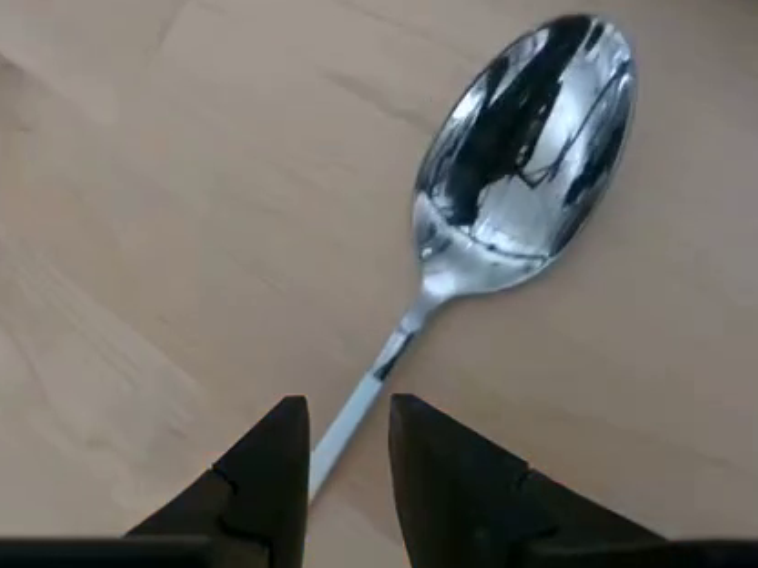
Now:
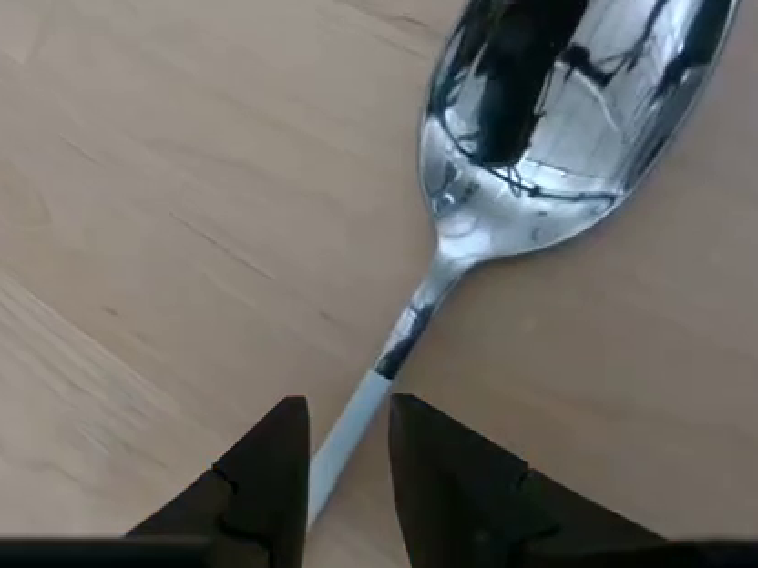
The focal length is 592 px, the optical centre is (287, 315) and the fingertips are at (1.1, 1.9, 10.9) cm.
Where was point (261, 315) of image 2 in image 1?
[281, 326]
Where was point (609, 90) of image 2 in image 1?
[537, 191]
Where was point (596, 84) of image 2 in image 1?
[528, 187]
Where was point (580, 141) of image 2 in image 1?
[522, 218]
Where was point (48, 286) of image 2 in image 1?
[112, 296]
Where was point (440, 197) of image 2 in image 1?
[424, 247]
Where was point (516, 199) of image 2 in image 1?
[478, 252]
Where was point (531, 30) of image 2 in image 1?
[495, 133]
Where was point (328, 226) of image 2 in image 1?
[337, 260]
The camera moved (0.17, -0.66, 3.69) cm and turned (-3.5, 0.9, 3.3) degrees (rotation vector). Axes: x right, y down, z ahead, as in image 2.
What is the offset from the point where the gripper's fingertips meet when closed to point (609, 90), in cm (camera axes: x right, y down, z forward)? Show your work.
Same point in image 1: (537, 191)
Lens distortion: small
Corrected for the turn = (537, 191) rotated by (3.5, -0.9, -3.3) degrees = (521, 140)
Shift in x = 521 - 609 = -88 px
Pixels from centre = 521 - 287 = 234 px
Depth = (focal length * move right - pixels from centre * move ahead) / shift = (592 * 0.17 - 234 * 3.69) / (-88) = (100.64 - 863.46) / (-88) = -762.82 / (-88) = 8.7 cm
Right of the camera = (x - centre x) * depth / focal length = (609 - 287) * 8.7 / 592 = 4.7 cm
Down from the camera = (y - centre y) * depth / focal length = (90 - 315) * 8.7 / 592 = -3.3 cm
Offset = (right, down, depth) - fingertips = (4.7, -3.3, 8.7) - (1.1, 1.9, 10.9) = (3.6, -5.2, -2.2) cm
Between the fingers? no
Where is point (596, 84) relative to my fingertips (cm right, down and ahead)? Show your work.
Same point in image 1: (528, 187)
Lens distortion: small
Corrected for the turn = (528, 187) rotated by (3.5, -0.9, -3.3) degrees = (512, 136)
Shift in x = 512 - 596 = -84 px
Pixels from centre = 512 - 287 = 225 px
Depth = (focal length * move right - pixels from centre * move ahead) / shift = (592 * 0.17 - 225 * 3.69) / (-84) = (100.64 - 830.25) / (-84) = -729.61 / (-84) = 8.7 cm
Right of the camera = (x - centre x) * depth / focal length = (596 - 287) * 8.7 / 592 = 4.5 cm
Down from the camera = (y - centre y) * depth / focal length = (84 - 315) * 8.7 / 592 = -3.4 cm
Offset = (right, down, depth) - fingertips = (4.5, -3.4, 8.7) - (1.1, 1.9, 10.9) = (3.4, -5.3, -2.2) cm
Between the fingers? no
